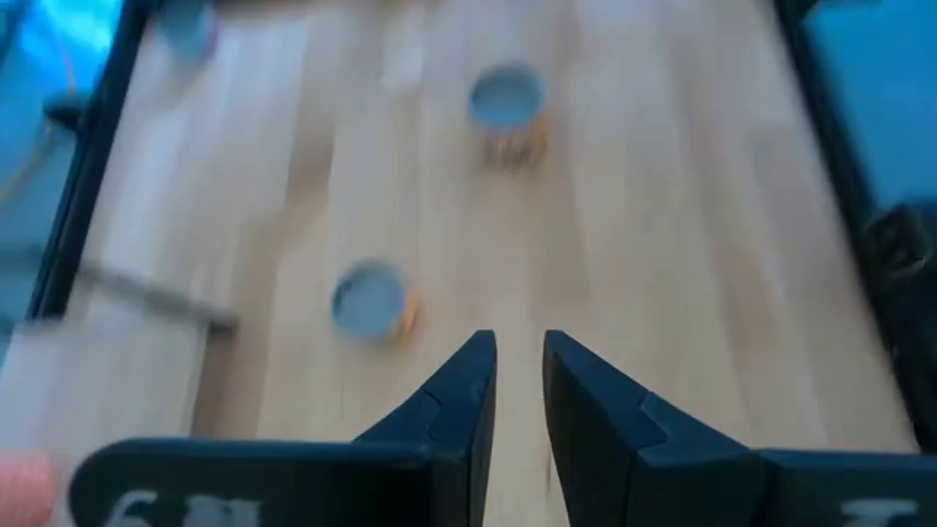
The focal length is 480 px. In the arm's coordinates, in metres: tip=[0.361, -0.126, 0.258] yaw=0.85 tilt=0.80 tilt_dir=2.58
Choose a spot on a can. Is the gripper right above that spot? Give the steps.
Can: at (508, 116)
Spot straight below the gripper: (547, 443)
Error right in the image ≈ -0.014 m
Error up in the image ≈ 0.260 m
Image right, in the arm's axes = (cos(yaw), sin(yaw)) = (cos(0.85), sin(0.85)) = (0.660, 0.751)
Image up, in the arm's axes = (-sin(yaw), cos(yaw)) = (-0.751, 0.660)
Move = error right * image right + error up * image up = -0.014 * (0.660, 0.751) + 0.260 * (-0.751, 0.660) = (-0.205, 0.161) m
New position = tip + move = (0.361, -0.126) + (-0.205, 0.161) = (0.156, 0.035) m
Distance to move = sqrt((-0.205)^2 + 0.161^2) = 0.261 m
Lined up (within 0.02 m)? 0.261 >= 0.02, so no
